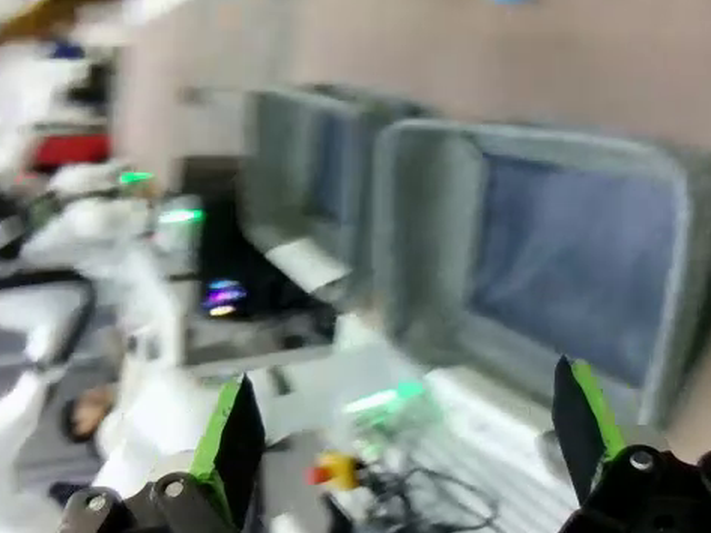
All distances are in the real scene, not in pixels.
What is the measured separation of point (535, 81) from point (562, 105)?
0.040 meters

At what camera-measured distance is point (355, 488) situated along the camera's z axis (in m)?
0.989

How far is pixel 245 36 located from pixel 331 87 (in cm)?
214.6

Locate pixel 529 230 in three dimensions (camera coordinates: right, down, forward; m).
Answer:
(0.159, -0.033, 0.484)

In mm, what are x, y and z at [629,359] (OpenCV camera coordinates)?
(219, 76, 401)

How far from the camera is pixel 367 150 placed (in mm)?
548

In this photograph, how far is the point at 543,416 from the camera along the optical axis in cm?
41.3

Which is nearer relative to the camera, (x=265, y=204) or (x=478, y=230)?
(x=478, y=230)

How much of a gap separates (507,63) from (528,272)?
0.204 meters

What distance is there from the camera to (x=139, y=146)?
6.522ft

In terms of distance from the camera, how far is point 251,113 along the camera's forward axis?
2.443 ft

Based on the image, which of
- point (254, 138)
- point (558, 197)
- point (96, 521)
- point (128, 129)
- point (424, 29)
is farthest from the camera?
point (128, 129)

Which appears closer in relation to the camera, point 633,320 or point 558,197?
point 633,320

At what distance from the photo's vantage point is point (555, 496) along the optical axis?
63.5 centimetres

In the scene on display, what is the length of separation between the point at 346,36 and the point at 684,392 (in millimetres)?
628

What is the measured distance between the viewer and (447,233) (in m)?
0.541

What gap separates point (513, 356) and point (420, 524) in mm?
507

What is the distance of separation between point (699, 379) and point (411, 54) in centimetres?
47.5

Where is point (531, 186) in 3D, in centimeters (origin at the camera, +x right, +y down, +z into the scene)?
(15.9, -7.2, 47.8)

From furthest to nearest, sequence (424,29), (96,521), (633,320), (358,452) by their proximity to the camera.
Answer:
1. (358,452)
2. (424,29)
3. (633,320)
4. (96,521)

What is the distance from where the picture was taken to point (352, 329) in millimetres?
978

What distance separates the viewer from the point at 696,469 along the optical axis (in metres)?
0.091

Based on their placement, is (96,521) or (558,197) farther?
(558,197)
